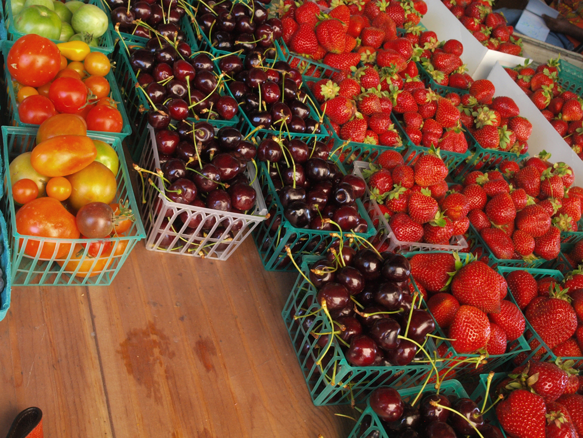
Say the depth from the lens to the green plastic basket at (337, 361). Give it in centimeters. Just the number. 56.5
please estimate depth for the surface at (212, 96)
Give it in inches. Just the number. 27.5
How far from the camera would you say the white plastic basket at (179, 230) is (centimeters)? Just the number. 63.7
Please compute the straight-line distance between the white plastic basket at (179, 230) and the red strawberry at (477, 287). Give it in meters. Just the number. 0.292
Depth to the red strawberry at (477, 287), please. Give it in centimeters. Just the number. 64.0
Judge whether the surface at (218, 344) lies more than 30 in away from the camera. No.
